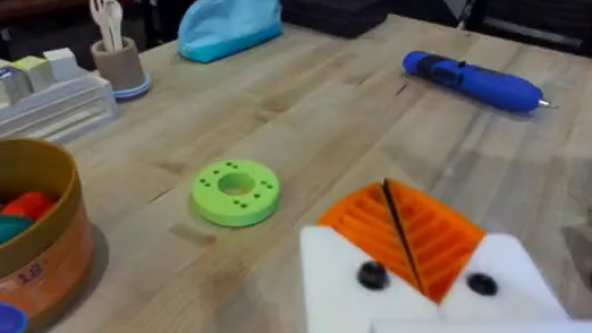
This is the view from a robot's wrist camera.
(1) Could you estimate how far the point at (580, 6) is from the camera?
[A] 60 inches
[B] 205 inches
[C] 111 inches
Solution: [A] 60 inches
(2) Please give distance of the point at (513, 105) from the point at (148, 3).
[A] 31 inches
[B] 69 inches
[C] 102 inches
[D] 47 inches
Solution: [C] 102 inches
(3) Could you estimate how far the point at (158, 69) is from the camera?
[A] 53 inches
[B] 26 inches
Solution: [B] 26 inches
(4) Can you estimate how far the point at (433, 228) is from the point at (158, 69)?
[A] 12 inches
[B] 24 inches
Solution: [B] 24 inches
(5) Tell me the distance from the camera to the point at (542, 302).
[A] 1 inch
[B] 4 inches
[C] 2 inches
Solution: [B] 4 inches
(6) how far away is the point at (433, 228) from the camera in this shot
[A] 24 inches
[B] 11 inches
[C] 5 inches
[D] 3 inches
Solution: [C] 5 inches
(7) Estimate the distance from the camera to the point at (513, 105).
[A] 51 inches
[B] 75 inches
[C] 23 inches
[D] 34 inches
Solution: [C] 23 inches
